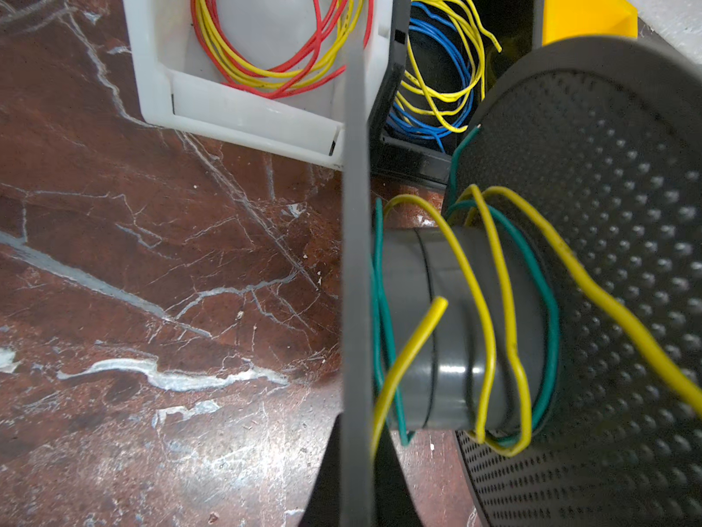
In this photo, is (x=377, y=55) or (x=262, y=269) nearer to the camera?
(x=377, y=55)

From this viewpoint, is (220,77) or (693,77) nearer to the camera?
(693,77)

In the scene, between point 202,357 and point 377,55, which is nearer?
point 377,55

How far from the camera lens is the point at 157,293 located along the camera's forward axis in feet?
0.619

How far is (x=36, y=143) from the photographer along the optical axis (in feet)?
0.562

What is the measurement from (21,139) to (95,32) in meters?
0.073

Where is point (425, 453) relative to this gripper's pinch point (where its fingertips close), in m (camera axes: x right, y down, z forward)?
(0.062, 0.101, 0.158)

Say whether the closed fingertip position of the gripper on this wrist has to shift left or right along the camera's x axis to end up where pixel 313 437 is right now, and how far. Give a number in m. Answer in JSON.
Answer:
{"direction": "left", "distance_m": 0.030}

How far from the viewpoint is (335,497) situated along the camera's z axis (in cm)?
6.4

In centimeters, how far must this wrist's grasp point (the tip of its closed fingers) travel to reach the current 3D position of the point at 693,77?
11.3

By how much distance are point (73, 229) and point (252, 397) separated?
14.2 centimetres

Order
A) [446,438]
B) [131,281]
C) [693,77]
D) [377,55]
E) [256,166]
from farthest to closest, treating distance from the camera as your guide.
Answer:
[446,438], [256,166], [131,281], [377,55], [693,77]

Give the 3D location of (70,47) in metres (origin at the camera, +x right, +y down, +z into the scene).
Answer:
(-0.163, -0.118, 0.178)

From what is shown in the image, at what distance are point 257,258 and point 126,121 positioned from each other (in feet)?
0.357

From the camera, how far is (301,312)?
21.9 centimetres

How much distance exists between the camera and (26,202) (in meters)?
0.169

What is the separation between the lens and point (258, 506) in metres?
0.205

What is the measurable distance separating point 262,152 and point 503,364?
0.195m

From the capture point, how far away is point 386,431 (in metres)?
0.082

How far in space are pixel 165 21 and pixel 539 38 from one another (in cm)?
23.8

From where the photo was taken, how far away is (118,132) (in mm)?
184

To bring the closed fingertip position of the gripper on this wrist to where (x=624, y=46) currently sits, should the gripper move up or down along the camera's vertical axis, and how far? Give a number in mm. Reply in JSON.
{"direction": "up", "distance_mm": 99}

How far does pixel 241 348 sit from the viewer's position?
0.204 metres

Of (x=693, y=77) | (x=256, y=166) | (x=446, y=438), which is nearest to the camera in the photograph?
(x=693, y=77)

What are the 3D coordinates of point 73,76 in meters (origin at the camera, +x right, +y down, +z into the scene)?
(-0.161, -0.102, 0.178)

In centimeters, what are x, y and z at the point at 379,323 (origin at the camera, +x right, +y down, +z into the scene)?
(0.9, 1.8, 9.5)

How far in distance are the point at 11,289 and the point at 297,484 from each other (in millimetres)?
203
